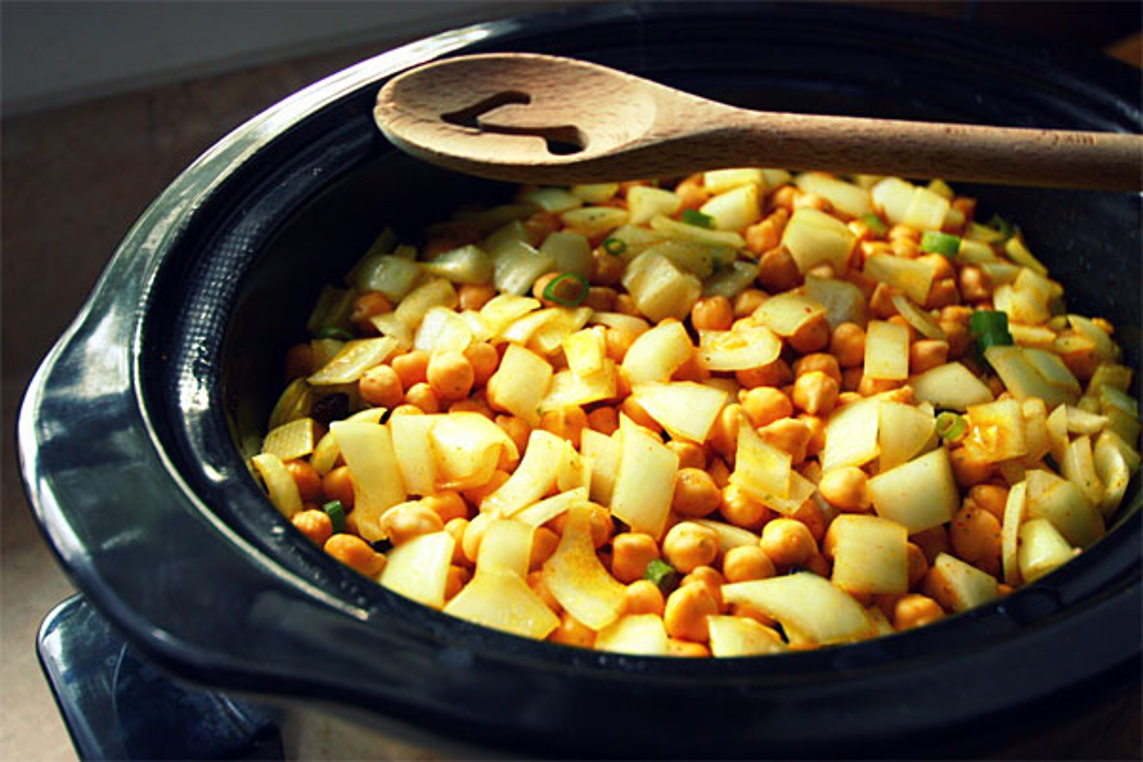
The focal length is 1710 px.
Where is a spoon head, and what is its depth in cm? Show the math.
Position in the image: (514, 114)
Edge pixels: (374, 114), (654, 114)
Size in the image = 654 − 374 = 280 px
Real size ≈ 7.8 cm
Distance from the camera = focal length × real size / size in the image = 1710 × 7.8 / 280 = 47.6 cm
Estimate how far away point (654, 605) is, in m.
0.41
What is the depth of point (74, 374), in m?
0.40
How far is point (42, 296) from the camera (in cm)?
60.8
